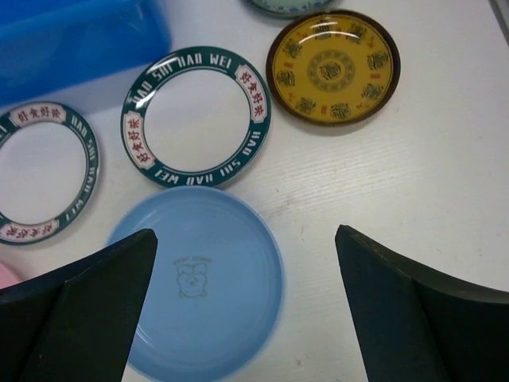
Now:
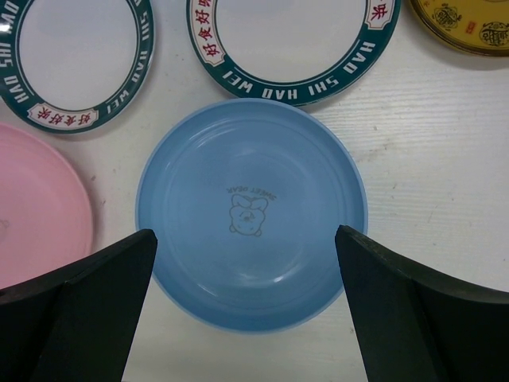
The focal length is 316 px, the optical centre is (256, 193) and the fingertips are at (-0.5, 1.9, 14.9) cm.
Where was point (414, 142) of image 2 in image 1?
[308, 194]
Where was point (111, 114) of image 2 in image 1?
[69, 220]
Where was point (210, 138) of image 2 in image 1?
[152, 223]
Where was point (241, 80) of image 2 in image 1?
[169, 175]
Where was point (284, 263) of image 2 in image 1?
[228, 315]
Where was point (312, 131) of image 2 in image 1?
[228, 203]
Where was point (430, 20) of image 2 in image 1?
[294, 110]
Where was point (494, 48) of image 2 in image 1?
[342, 120]
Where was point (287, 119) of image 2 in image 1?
[208, 197]
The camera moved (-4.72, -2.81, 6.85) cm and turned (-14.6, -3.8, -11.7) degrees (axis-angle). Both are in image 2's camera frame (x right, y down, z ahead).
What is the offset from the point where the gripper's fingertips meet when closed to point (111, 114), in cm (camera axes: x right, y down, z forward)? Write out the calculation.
In image 1: (69, 220)
Lens distortion: small, but the parallax is too slight for a reliable depth
Depth by eye: about 29.5 cm
Right of the camera = (x - centre x) * depth / focal length = (111 - 256) * 29.5 / 316 = -13.5 cm
Down from the camera = (y - centre y) * depth / focal length = (114 - 193) * 29.5 / 316 = -7.4 cm
Offset = (right, down, depth) - fingertips = (-13.5, -7.4, 29.5) - (-0.5, 1.9, 14.9) = (-13.0, -9.3, 14.6) cm
Would the fingertips close on that exact spot? no
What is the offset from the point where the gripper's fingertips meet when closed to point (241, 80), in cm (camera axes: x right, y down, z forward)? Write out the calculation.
In image 1: (169, 175)
Lens distortion: small
Corrected for the turn = (169, 175) rotated by (14.6, 3.8, 11.7) degrees = (201, 76)
Disparity in x = 201 - 241 = -40 px
Pixels from centre = 201 - 256 = -55 px
Depth = (focal length * move right - pixels from centre * move ahead) / disparity = (316 * (-4.72) - (-55) * 6.85) / (-40) = (-1491.52 - (-376.75)) / (-40) = -1114.77 / (-40) = 27.9 cm
Right of the camera = (x - centre x) * depth / focal length = (241 - 256) * 27.9 / 316 = -1.3 cm
Down from the camera = (y - centre y) * depth / focal length = (80 - 193) * 27.9 / 316 = -10.0 cm
Offset = (right, down, depth) - fingertips = (-1.3, -10.0, 27.9) - (-0.5, 1.9, 14.9) = (-0.8, -11.9, 13.0) cm
Would the fingertips close on that exact spot? no
